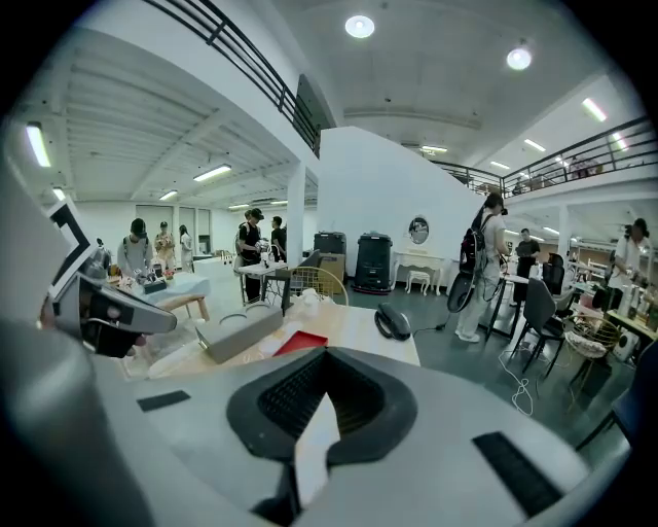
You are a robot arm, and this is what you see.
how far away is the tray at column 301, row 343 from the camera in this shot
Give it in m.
0.41 m

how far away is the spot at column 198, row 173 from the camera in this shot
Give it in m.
2.50 m

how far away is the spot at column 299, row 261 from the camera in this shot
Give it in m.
2.72 m

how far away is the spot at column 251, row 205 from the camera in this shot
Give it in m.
4.27 m

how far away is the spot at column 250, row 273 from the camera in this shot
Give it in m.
1.91 m

